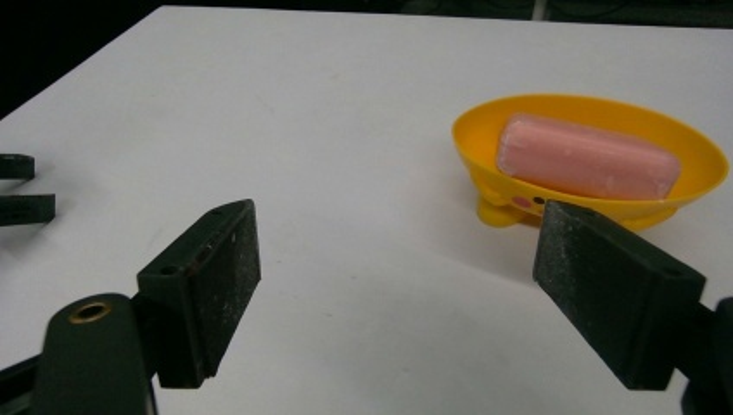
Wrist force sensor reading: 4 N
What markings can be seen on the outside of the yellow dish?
Small black and reddish spots

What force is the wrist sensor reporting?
4 N

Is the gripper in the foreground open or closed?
Open

What's the z-distance of the point at (415, 78) from the camera?
34.4 centimeters

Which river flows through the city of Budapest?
The Danube flows through Budapest.

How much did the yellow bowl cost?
Can't tell from the photo

Farther one, the point at (516, 367) or the point at (254, 116)?
The point at (254, 116)

Am I right that the waxy matt pink soap bar at (586, 158) is closer to the camera than the point at (331, 241), or not?
Yes

